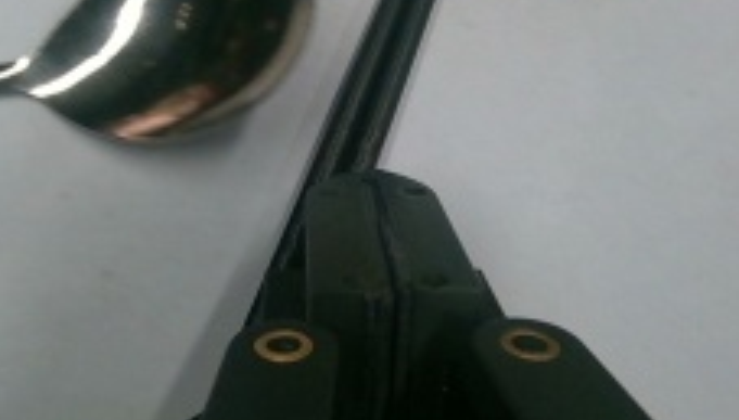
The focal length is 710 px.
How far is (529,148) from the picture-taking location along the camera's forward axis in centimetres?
12.3

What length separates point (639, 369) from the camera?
0.113m

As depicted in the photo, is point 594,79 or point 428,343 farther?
point 594,79

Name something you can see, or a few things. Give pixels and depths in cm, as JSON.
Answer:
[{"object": "long metal spoon", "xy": [180, 24], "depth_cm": 11.2}]

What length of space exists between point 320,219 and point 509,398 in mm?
34

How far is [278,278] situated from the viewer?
0.294ft

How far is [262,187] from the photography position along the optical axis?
0.117 meters

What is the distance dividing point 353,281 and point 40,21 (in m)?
0.085

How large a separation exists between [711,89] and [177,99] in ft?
0.305

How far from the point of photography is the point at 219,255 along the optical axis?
0.112 metres

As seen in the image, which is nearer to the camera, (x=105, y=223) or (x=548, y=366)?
(x=548, y=366)

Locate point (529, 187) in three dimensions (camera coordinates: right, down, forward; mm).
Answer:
(26, -4, 121)

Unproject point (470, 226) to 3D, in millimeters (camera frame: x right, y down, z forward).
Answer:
(16, 3, 118)

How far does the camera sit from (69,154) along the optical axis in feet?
0.379

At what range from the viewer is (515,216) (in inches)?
4.69

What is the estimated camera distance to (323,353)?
68mm

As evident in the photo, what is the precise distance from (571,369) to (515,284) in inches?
1.87

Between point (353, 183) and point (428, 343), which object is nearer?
point (428, 343)
